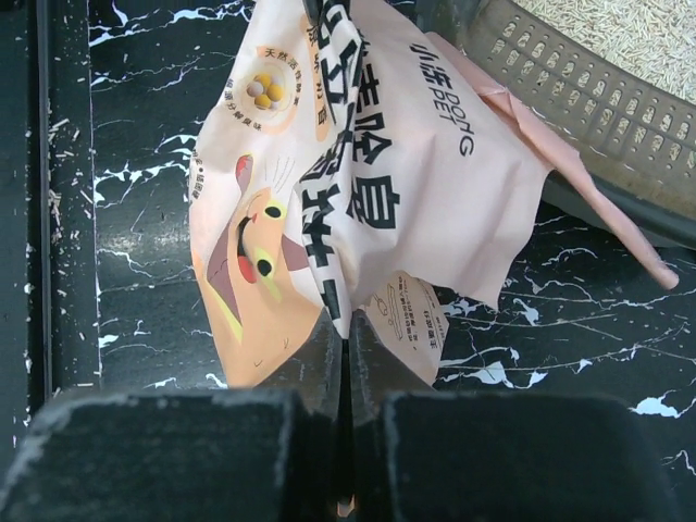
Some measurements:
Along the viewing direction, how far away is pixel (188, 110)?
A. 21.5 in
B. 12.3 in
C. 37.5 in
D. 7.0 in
B.
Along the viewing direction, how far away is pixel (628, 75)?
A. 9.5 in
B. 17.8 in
A.
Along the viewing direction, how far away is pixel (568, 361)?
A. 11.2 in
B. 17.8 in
A.
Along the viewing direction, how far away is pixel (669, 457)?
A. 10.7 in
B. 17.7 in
A.
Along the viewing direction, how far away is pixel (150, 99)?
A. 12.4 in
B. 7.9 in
A.
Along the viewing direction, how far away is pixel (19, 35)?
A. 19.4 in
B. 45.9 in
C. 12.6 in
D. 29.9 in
C.
